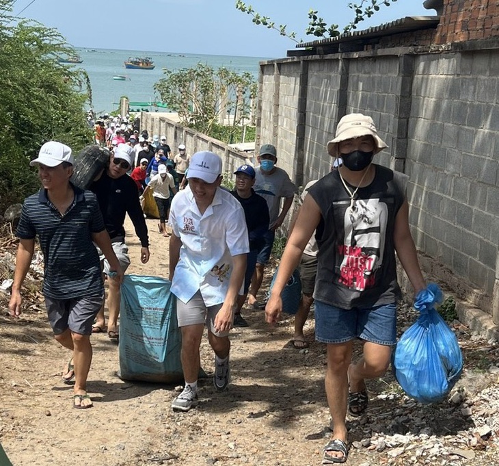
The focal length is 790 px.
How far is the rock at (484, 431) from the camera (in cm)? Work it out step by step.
Endpoints: (474, 431), (491, 431)
Physical size: about 9.9 cm
Size in pixels = 491 - 474 = 17 px
Depth = focal length * physical size / size in pixels = 790 * 9.9 / 17 = 460.1 cm
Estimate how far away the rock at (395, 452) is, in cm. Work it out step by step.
Endpoints: (388, 455), (404, 447)
Physical size: about 10.5 cm
Size in pixels = sqrt((404 - 388)^2 + (455 - 447)^2) = 18 px
Depth = focal length * physical size / size in pixels = 790 * 10.5 / 18 = 460.8 cm
